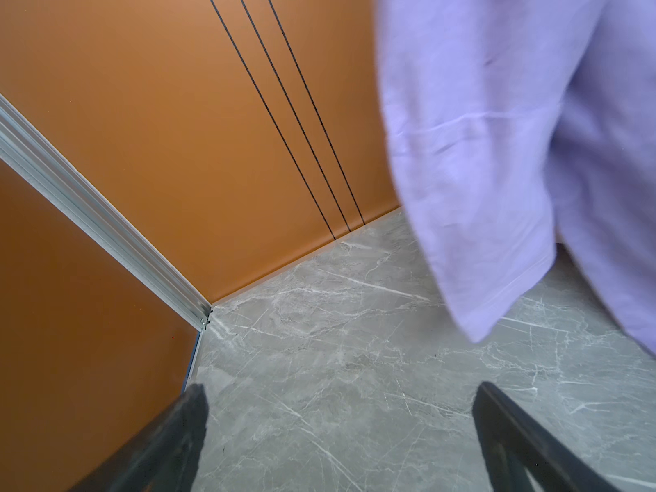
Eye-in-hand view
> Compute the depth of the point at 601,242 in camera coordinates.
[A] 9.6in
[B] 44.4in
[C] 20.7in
[A] 9.6in
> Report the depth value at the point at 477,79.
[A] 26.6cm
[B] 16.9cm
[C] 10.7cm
[B] 16.9cm
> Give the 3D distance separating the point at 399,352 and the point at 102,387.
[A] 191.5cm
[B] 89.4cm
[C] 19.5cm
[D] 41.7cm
[D] 41.7cm
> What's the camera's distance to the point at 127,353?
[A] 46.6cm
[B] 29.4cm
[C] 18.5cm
[A] 46.6cm
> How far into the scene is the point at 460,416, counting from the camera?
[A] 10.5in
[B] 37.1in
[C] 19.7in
[A] 10.5in
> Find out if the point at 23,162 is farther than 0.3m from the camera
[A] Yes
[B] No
[A] Yes
